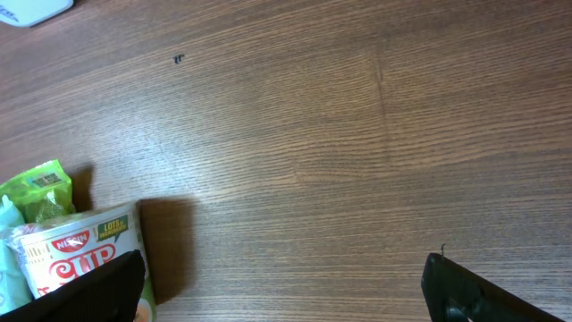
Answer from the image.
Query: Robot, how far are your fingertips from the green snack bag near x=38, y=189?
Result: About 30.5 cm.
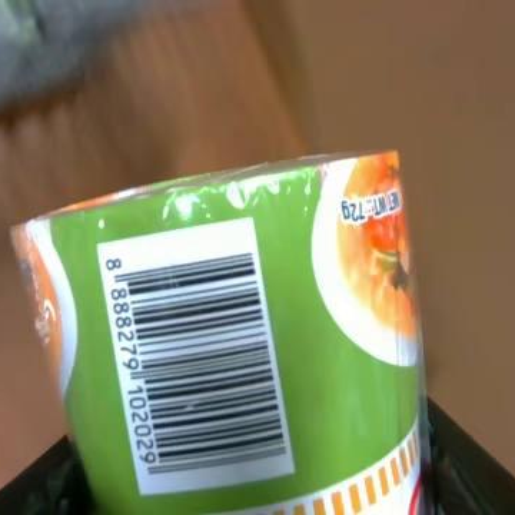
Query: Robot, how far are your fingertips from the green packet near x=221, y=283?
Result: About 4.5 cm.
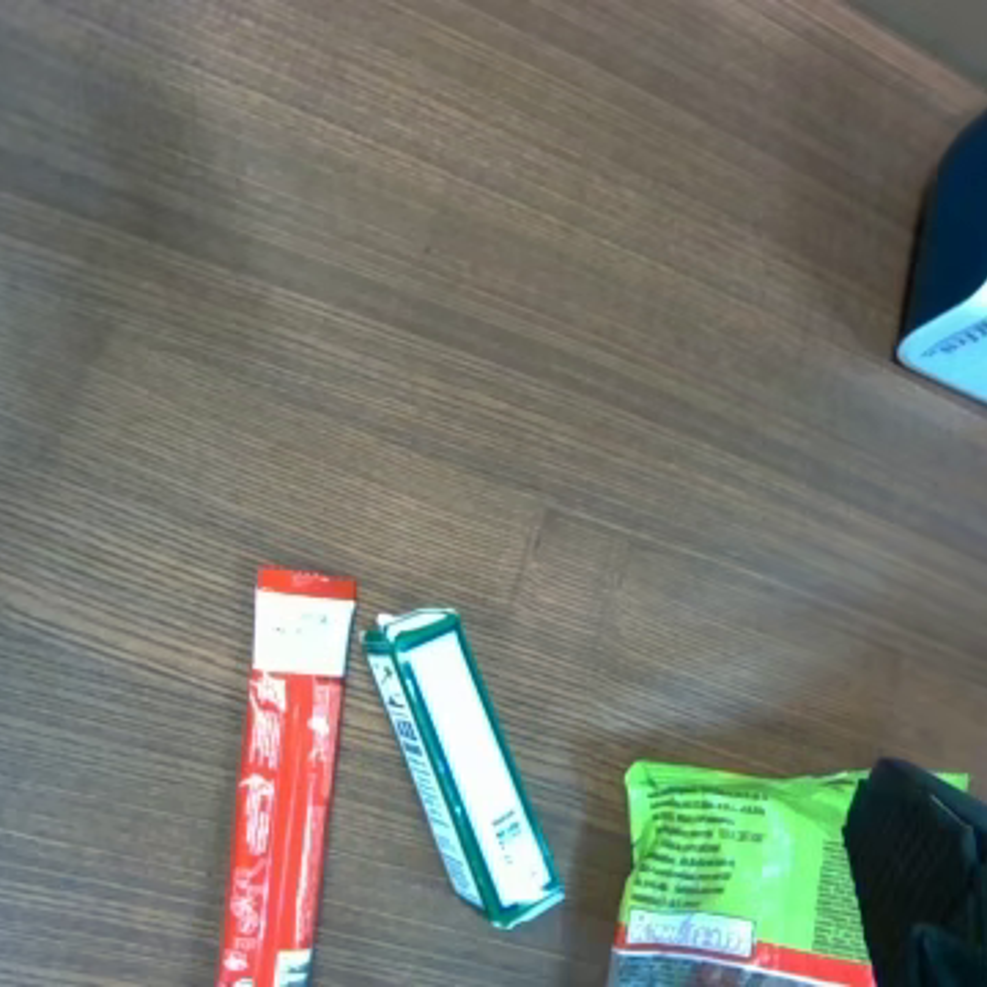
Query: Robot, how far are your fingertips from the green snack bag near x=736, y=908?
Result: About 26.1 cm.
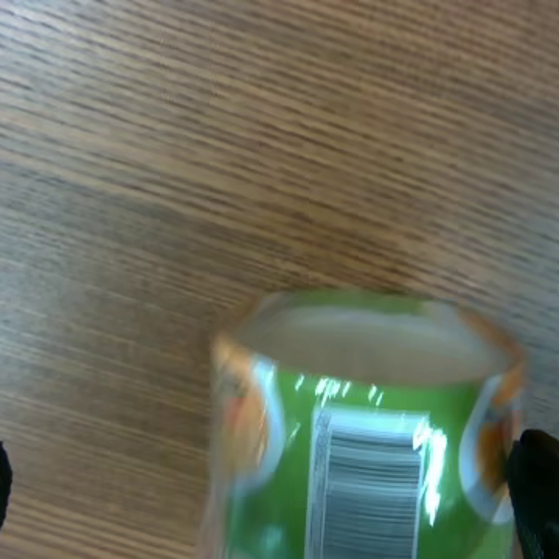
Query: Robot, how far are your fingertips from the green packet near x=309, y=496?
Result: About 1.2 cm.
